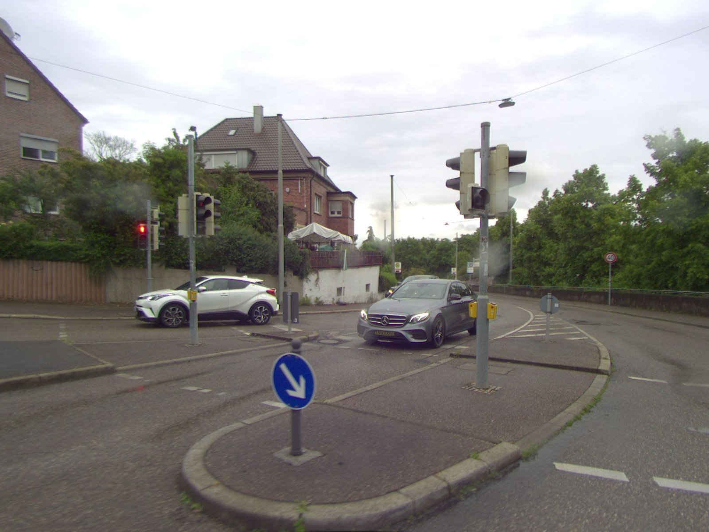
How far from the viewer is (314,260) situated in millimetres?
23280

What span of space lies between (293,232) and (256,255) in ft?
16.7

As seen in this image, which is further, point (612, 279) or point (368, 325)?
point (612, 279)

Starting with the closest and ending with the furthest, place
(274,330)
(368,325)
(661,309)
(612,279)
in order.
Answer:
(368,325), (274,330), (661,309), (612,279)

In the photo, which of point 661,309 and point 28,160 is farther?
point 28,160

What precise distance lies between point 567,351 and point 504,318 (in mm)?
8524

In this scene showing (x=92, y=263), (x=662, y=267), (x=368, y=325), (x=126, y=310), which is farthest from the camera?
(x=662, y=267)

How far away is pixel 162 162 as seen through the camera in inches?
746

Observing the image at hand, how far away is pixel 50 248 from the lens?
1743 centimetres

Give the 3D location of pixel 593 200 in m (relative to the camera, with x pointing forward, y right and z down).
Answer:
(31.95, 17.43, -4.60)

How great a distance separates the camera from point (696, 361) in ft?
27.0

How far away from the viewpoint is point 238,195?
24.0 meters

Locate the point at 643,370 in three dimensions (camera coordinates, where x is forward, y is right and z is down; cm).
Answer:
(735, 487, 169)

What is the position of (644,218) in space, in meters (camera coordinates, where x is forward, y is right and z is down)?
(24.15, 16.00, -2.50)

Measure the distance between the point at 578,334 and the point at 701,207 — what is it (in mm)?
15697

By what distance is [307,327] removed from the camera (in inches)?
537

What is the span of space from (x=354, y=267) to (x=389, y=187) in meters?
10.1

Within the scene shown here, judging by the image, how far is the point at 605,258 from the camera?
2621cm

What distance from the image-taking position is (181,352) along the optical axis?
29.4 ft

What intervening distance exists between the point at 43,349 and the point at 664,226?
25808 mm

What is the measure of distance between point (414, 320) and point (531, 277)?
122 ft

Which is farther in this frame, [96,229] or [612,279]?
[612,279]

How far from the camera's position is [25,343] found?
9.75m
